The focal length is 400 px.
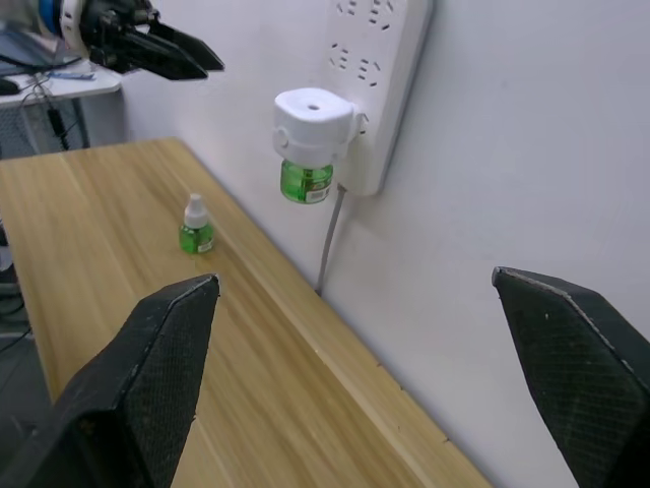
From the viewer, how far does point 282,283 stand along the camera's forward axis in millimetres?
492

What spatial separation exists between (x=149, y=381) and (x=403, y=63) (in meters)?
0.290

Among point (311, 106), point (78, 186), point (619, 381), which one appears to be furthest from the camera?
point (78, 186)

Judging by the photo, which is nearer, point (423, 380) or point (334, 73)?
point (334, 73)

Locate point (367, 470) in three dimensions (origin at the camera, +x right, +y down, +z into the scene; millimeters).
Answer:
(36, 199, 350)

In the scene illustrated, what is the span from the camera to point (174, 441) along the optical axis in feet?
0.238

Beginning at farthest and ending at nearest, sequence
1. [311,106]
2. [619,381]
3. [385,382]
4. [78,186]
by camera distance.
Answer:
[78,186], [385,382], [311,106], [619,381]

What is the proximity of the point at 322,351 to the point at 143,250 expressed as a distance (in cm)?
25.9

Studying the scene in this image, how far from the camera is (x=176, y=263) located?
0.492 meters

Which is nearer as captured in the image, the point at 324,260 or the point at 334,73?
the point at 334,73

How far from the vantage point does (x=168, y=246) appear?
512 mm

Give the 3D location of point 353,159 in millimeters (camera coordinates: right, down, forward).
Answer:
(25, -77, 363)

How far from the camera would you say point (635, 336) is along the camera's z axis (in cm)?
6.6

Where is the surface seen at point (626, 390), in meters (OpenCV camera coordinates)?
(0.046, 0.022, 0.060)

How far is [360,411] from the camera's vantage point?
0.391m

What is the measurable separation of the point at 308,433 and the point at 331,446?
2.4cm

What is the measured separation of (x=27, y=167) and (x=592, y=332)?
2.393 ft

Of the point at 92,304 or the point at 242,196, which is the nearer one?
the point at 92,304

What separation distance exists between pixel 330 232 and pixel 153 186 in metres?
0.301

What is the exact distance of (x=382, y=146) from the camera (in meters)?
0.339

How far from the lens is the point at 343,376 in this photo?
415 mm

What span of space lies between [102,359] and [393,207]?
340 mm

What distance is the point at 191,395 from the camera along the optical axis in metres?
0.083
